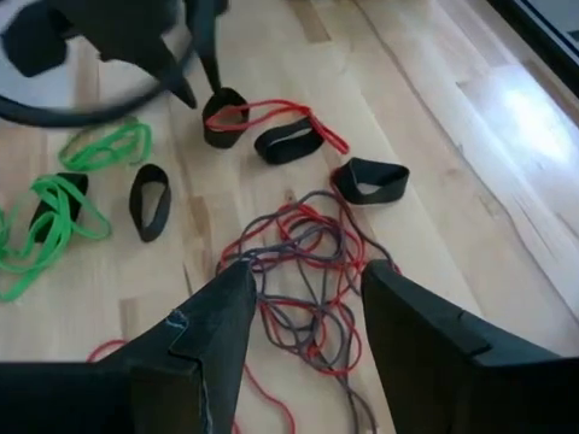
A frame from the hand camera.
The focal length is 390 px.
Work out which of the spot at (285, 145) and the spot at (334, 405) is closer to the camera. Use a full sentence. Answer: Weighing the spot at (285, 145) against the spot at (334, 405) for camera distance, the nearer is the spot at (334, 405).
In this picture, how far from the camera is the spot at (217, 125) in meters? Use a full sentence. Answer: From where the picture was taken, the spot at (217, 125) is about 0.295 m away.
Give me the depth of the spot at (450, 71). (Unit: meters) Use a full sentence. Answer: In camera coordinates, the spot at (450, 71) has a depth of 0.361 m.
